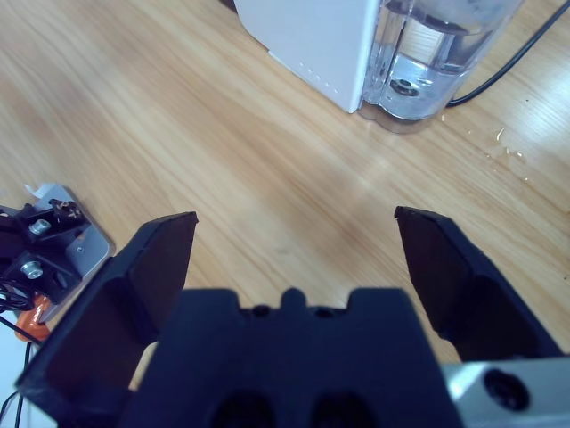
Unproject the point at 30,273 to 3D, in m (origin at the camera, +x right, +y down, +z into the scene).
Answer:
(-0.244, 0.044, 0.240)

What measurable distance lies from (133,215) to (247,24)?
0.245 m

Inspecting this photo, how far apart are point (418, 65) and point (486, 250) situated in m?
0.169

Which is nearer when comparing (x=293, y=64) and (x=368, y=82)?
(x=368, y=82)

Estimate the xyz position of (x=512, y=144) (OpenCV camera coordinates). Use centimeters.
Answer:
(21.4, -7.9, 25.4)

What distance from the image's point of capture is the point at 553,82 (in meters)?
0.261

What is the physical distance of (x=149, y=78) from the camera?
1.034ft

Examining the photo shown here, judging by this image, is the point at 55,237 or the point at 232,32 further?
the point at 232,32

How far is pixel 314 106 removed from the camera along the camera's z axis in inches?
11.22

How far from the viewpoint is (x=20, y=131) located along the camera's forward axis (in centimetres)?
32.2

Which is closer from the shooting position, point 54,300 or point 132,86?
point 54,300

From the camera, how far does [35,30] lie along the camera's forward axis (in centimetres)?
35.7

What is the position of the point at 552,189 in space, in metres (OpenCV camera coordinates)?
(0.244, -0.035, 0.242)

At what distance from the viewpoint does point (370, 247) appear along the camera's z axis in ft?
0.820

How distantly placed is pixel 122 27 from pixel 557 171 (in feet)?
1.724

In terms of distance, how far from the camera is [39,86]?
333 mm

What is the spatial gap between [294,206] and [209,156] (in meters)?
0.109

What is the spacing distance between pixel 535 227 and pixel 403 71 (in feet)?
0.607

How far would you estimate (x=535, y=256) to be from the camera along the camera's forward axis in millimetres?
233

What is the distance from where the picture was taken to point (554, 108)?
256 mm

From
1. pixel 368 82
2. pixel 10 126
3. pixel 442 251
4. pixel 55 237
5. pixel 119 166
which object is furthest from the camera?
pixel 10 126

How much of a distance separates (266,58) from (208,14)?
10.4 centimetres

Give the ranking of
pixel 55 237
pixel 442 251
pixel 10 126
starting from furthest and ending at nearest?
pixel 10 126 > pixel 55 237 > pixel 442 251
